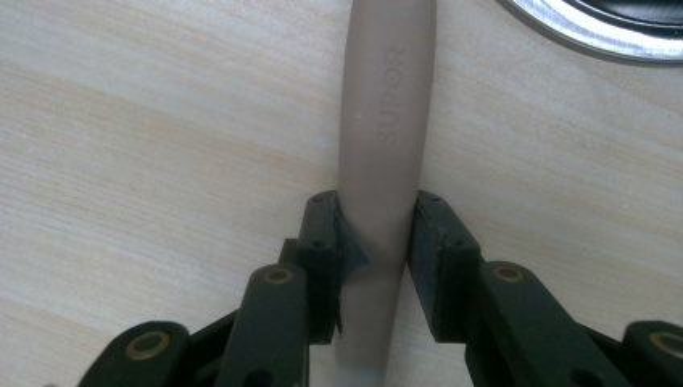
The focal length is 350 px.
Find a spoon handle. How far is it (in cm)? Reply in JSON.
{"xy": [382, 145], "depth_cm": 8.4}
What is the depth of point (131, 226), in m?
0.13
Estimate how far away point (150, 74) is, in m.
0.12
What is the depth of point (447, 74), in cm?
11.8
